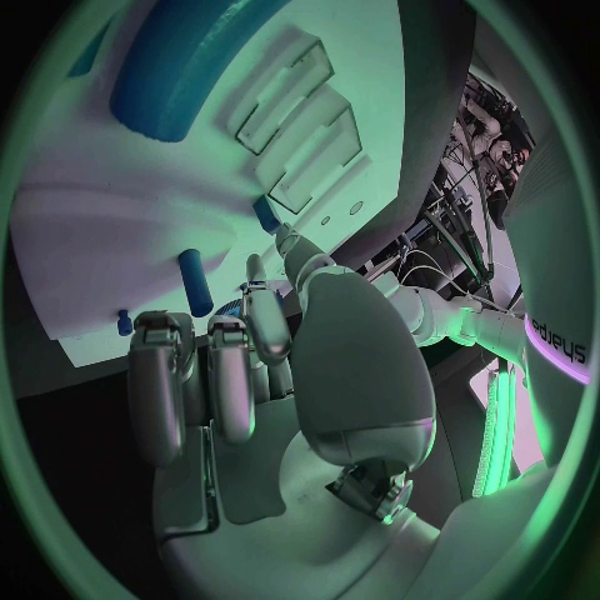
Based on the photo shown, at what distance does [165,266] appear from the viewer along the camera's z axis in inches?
4.03

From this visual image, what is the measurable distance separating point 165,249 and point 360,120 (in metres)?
0.164

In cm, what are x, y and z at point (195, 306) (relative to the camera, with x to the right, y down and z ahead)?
(-6.3, 0.4, 9.5)

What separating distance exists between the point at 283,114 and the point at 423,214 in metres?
0.689

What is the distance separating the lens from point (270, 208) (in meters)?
0.120

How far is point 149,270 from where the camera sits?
0.094 metres

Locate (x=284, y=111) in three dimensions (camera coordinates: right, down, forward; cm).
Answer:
(-0.6, -8.1, 6.9)

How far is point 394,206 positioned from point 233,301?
350 mm

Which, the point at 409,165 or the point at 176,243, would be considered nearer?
the point at 176,243

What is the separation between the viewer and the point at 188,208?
91 millimetres

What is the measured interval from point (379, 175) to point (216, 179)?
0.184 meters

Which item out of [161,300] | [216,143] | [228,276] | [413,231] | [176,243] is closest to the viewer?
[216,143]

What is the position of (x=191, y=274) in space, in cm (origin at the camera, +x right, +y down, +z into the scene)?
(-6.9, -1.4, 9.9)

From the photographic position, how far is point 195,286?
0.097 meters

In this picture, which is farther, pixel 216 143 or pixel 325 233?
pixel 325 233

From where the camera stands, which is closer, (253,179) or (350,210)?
(253,179)

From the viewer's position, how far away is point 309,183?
0.389 feet

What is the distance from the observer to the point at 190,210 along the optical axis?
93 mm

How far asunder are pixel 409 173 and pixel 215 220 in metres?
0.292

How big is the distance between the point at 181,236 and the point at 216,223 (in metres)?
0.027

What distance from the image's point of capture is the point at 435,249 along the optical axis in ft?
3.589

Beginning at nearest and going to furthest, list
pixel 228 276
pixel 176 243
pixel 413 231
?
pixel 176 243 → pixel 228 276 → pixel 413 231

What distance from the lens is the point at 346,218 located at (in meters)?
0.208
